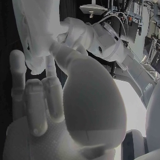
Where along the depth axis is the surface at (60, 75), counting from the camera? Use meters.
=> roughly 1.70 meters
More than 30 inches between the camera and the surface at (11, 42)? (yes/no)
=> no
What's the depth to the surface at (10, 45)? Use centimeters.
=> roughly 31 centimeters
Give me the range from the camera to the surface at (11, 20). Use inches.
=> roughly 10 inches
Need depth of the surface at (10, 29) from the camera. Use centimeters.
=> roughly 28 centimeters
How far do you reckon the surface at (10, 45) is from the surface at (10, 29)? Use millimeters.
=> roughly 95 millimeters
